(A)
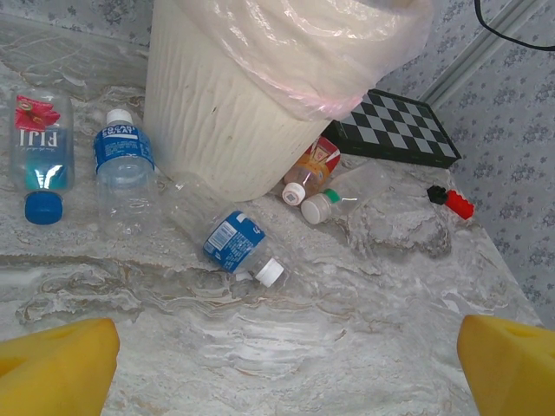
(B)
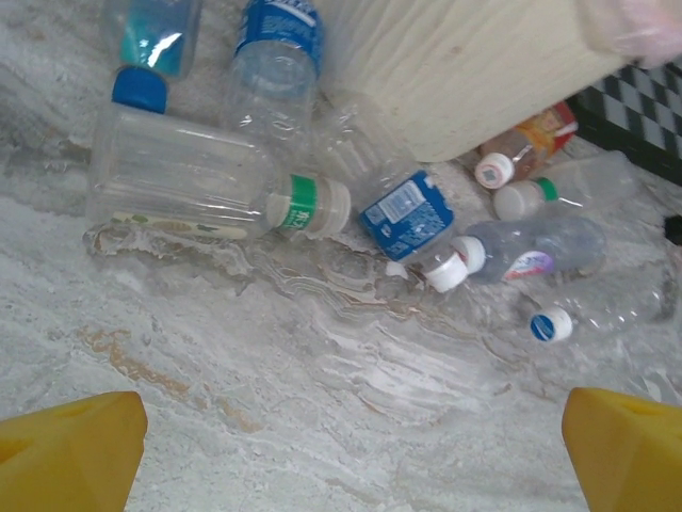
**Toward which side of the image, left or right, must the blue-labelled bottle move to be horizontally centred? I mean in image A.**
Right

